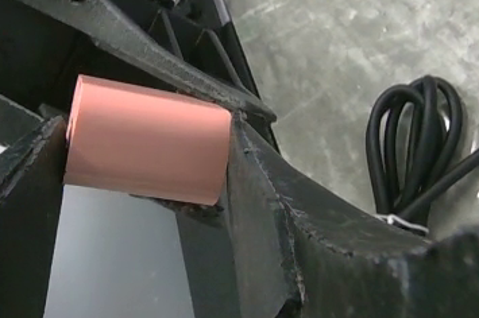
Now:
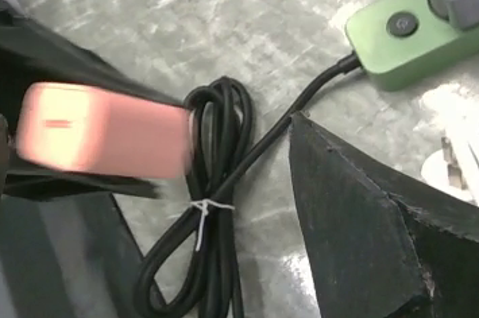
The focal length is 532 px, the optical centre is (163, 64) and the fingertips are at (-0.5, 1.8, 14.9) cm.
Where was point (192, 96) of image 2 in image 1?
[387, 94]
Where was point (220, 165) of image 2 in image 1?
[415, 176]
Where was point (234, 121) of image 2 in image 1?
[437, 128]
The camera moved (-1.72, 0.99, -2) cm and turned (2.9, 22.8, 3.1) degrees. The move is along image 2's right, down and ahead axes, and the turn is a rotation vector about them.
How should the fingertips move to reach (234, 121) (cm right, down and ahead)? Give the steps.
In image 1: (437, 128)
Lens distortion: small, but the point shifts too little to triangulate reliably
Depth: about 36.0 cm
Right of the camera = (x - centre x) * depth / focal length = (234 - 163) * 36.0 / 532 = 4.8 cm
Down from the camera = (y - centre y) * depth / focal length = (121 - 64) * 36.0 / 532 = 3.9 cm
From the fingertips = (right, down, depth) - fingertips = (4.8, 3.9, 36.0) - (-0.5, 1.8, 14.9) = (5.3, 2.1, 21.1) cm
Between the fingers? no
